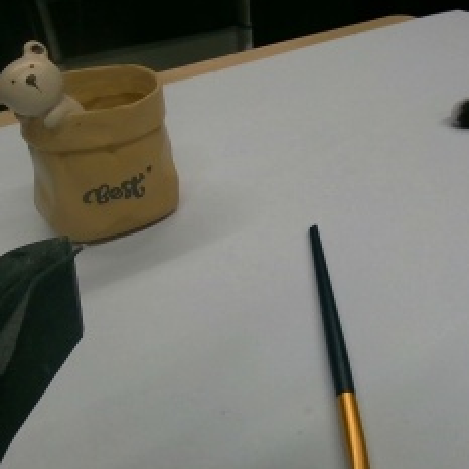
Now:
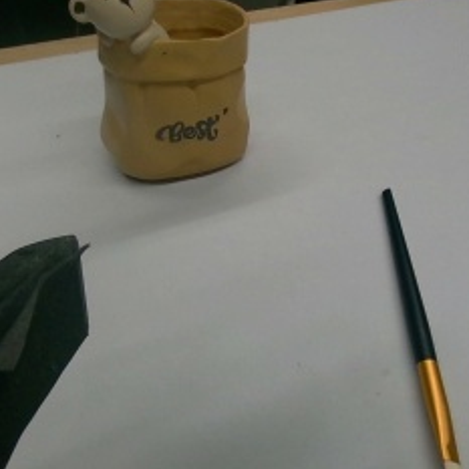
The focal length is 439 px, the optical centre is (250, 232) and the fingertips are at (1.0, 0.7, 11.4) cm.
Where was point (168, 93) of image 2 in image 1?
[88, 160]
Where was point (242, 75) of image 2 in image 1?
[162, 133]
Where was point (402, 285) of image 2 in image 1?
[324, 319]
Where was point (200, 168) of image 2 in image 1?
[133, 224]
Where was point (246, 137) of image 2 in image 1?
[177, 190]
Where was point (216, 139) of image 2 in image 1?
[144, 196]
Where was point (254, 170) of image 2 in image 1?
[188, 219]
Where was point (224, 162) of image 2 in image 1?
[157, 216]
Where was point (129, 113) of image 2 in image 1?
[55, 182]
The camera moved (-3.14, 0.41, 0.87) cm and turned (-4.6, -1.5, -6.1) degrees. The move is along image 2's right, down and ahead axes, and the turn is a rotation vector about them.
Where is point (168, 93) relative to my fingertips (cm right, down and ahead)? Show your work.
In image 1: (88, 160)
Lens distortion: small
With the camera's turn undone = (88, 160) rotated by (4.6, 1.5, 6.1) degrees = (109, 108)
Parallax in x = 109 − 168 = -59 px
Pixels from centre = 109 − 250 = -141 px
Depth = (focal length × move right − pixels from centre × move ahead) ÷ parallax = (439 × (-3.14) − (-141) × 0.87) ÷ (-59) = (-1378.46 − (-122.67)) ÷ (-59) = -1255.79 ÷ (-59) = 21.3 cm
Right of the camera = (x − centre x) × depth ÷ focal length = (168 − 250) × 21.3 ÷ 439 = -4.0 cm
Down from the camera = (y − centre y) × depth ÷ focal length = (93 − 232) × 21.3 ÷ 439 = -6.7 cm
From the fingertips = (right, down, depth) − fingertips = (-4.0, -6.7, 21.3) − (1.0, 0.7, 11.4) = (-5.0, -7.4, 9.9) cm
Between the fingers? no
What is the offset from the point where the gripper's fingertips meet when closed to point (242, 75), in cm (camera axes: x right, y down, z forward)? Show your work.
In image 1: (162, 133)
Lens distortion: small
With the camera's turn undone = (162, 133) rotated by (4.6, 1.5, 6.1) degrees = (185, 87)
Parallax in x = 185 − 242 = -57 px
Pixels from centre = 185 − 250 = -65 px
Depth = (focal length × move right − pixels from centre × move ahead) ÷ parallax = (439 × (-3.14) − (-65) × 0.87) ÷ (-57) = (-1378.46 − (-56.55)) ÷ (-57) = -1321.91 ÷ (-57) = 23.2 cm
Right of the camera = (x − centre x) × depth ÷ focal length = (242 − 250) × 23.2 ÷ 439 = -0.4 cm
Down from the camera = (y − centre y) × depth ÷ focal length = (75 − 232) × 23.2 ÷ 439 = -8.3 cm
From the fingertips = (right, down, depth) − fingertips = (-0.4, -8.3, 23.2) − (1.0, 0.7, 11.4) = (-1.4, -9.0, 11.8) cm
Between the fingers? no
